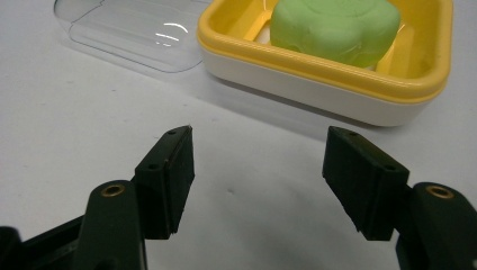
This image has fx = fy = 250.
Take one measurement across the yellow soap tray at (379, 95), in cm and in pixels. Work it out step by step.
Actual size ~ 12.2 cm
Opposite edges: (204, 63), (449, 63)
Size in pixels = 449 - 204 = 245 px
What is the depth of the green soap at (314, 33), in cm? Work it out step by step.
Actual size ~ 6.2 cm
Opposite edges: (270, 33), (395, 33)
Size in pixels = 395 - 270 = 125 px
Distance = focal length * actual size / size in pixels = 250 * 6.2 / 125 = 12.4 cm
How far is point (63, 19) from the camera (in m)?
0.214
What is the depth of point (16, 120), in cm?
15.6
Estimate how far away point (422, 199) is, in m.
0.061
